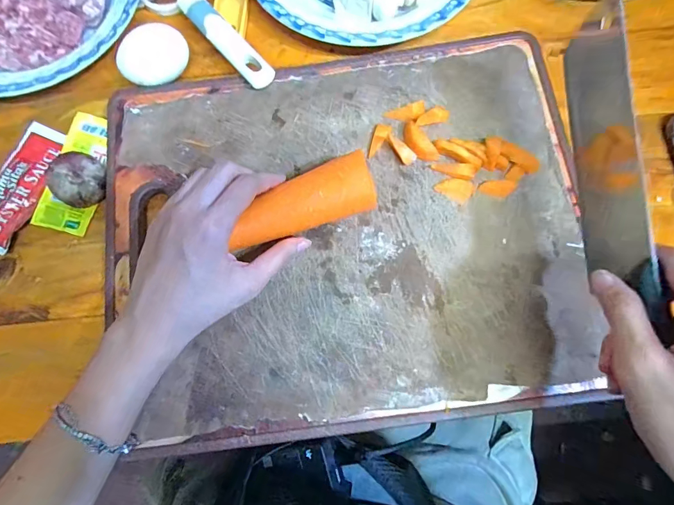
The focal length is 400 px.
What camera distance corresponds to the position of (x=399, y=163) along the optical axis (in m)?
0.32

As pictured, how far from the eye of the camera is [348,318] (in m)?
0.29

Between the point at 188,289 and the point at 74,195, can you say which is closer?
the point at 188,289

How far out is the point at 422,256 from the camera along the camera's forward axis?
11.95 inches

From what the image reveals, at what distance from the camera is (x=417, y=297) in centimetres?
29.6

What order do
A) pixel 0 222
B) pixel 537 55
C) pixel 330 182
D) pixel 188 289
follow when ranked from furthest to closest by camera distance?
1. pixel 537 55
2. pixel 0 222
3. pixel 330 182
4. pixel 188 289

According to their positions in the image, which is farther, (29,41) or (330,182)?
(29,41)

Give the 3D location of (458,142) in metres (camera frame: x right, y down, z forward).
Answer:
(0.094, -0.085, 0.315)

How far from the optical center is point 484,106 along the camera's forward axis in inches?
13.10

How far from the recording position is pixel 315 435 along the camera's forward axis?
272 mm

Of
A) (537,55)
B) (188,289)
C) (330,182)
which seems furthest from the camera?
(537,55)

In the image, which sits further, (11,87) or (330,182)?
(11,87)

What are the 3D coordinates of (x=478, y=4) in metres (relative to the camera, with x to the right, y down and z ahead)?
(0.133, -0.234, 0.382)

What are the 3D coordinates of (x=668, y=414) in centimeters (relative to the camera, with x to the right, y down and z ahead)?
(14.1, 6.9, 17.7)

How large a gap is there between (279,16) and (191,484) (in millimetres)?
475

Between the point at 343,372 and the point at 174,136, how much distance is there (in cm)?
23.5

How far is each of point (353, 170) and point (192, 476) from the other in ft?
1.24

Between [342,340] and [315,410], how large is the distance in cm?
5.1

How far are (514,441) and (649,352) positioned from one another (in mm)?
314

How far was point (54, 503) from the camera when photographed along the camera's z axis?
0.744 feet

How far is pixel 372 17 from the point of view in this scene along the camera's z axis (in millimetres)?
363

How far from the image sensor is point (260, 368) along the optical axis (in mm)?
282

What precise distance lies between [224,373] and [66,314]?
0.14m
